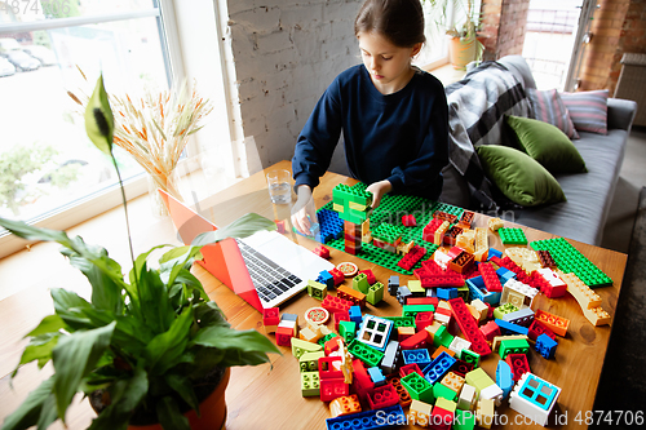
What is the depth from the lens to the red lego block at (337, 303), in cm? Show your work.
Edge pixels: (322, 300), (349, 309)
Real span across the view: about 6.1 cm
Apparent span = sqrt((349 - 322)^2 + (309 - 300)^2) = 28 px
Focal length: about 400 px
Depth = focal length * real span / apparent span = 400 * 6.1 / 28 = 87.1 cm
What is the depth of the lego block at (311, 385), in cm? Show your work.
Edge pixels: (310, 371), (310, 396)
Real span across the view: about 4.5 cm
Apparent span = 396 - 371 = 25 px
Depth = focal length * real span / apparent span = 400 * 4.5 / 25 = 72.0 cm
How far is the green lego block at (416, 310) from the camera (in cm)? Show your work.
Edge pixels: (402, 310), (435, 310)
Real span across the view: about 7.1 cm
Apparent span = 435 - 402 = 33 px
Depth = focal length * real span / apparent span = 400 * 7.1 / 33 = 86.1 cm
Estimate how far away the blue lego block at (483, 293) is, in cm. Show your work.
Edge pixels: (466, 279), (498, 304)
Real span across the view: about 9.2 cm
Apparent span = sqrt((498 - 466)^2 + (304 - 279)^2) = 41 px
Depth = focal length * real span / apparent span = 400 * 9.2 / 41 = 89.8 cm
